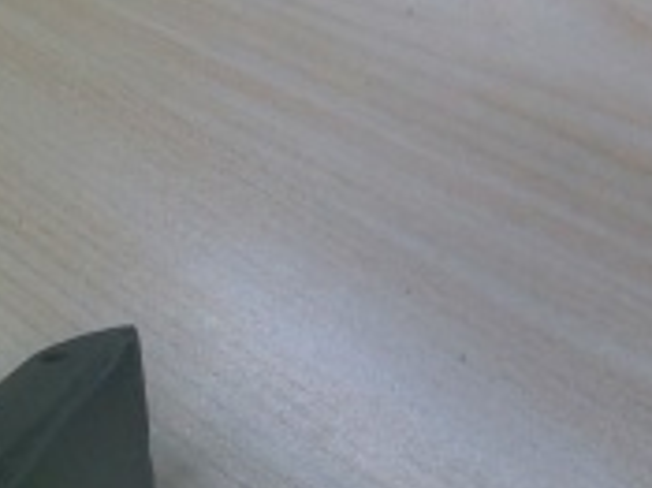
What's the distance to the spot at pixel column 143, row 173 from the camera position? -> approx. 0.131 m
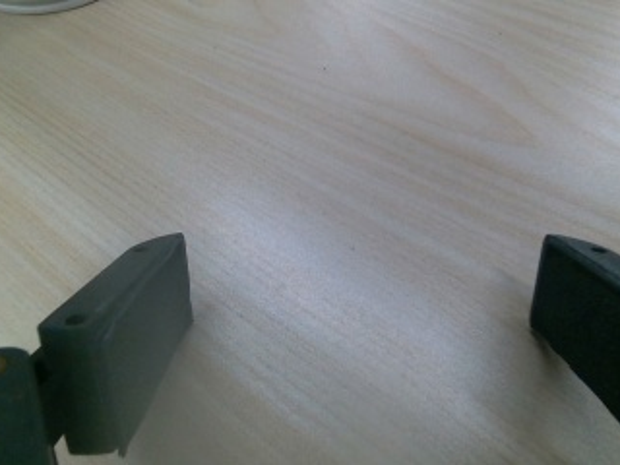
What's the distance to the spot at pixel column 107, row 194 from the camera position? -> approx. 0.121 m
